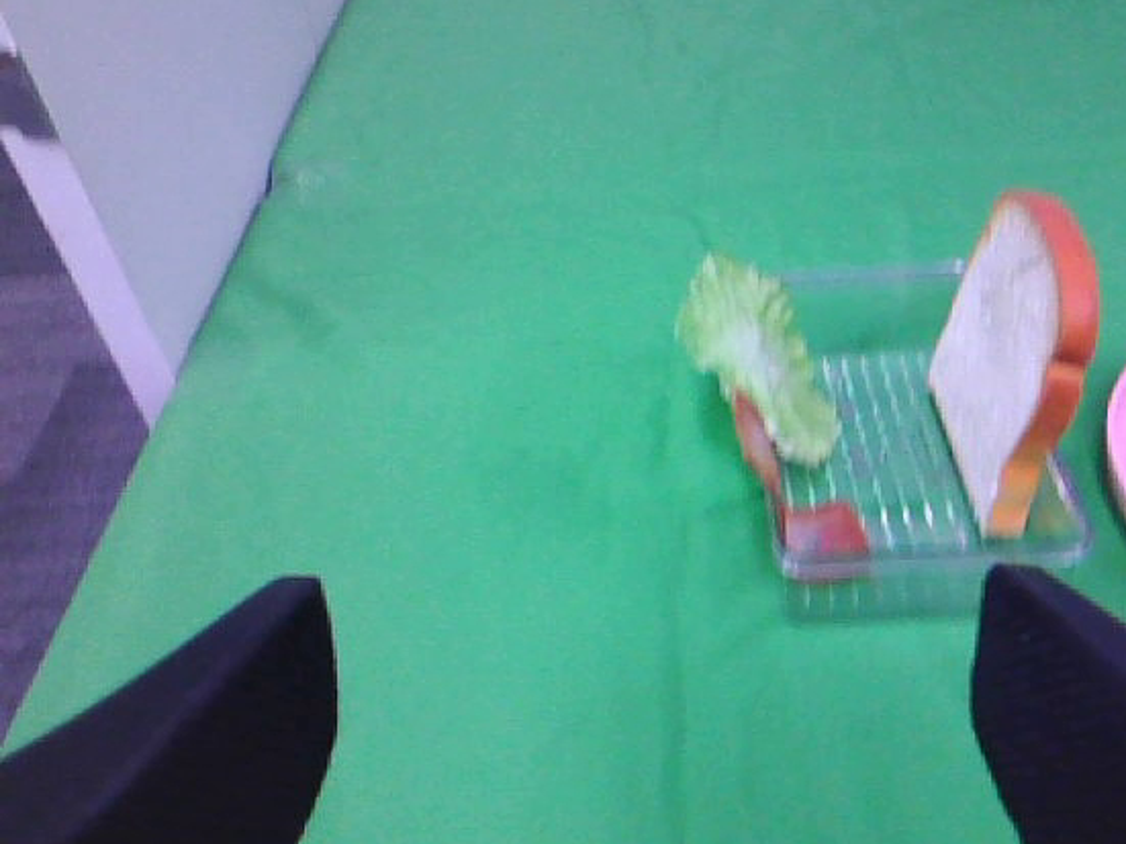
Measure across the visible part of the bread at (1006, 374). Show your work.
Real size ≈ 14.3 cm
Edges: (964, 486), (1069, 211)
Size in pixels = √((1069 - 964)² + (486 - 211)²) = 294 px
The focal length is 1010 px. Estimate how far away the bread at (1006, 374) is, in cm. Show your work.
Distance = focal length × real size / size in pixels = 1010 × 14.3 / 294 = 49.1 cm
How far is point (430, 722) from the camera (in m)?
0.431
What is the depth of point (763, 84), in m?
0.813
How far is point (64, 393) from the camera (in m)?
1.644
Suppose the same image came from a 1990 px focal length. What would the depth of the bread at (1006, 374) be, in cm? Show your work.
Distance = focal length × real size / size in pixels = 1990 × 14.3 / 294 = 96.8 cm
